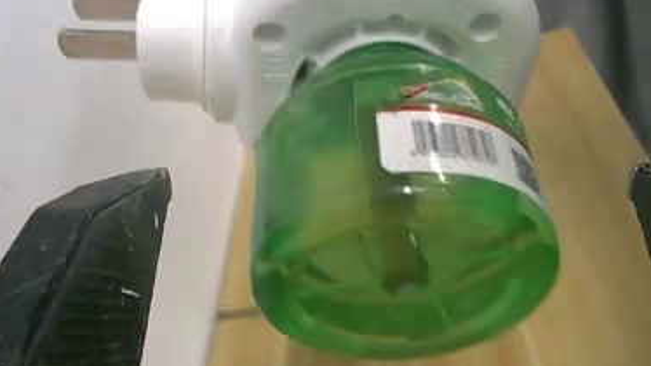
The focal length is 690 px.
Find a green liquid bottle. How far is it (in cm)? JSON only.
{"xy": [416, 201], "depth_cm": 8.5}
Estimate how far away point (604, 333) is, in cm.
33.8
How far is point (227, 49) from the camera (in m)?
0.118
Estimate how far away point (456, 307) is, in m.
0.102
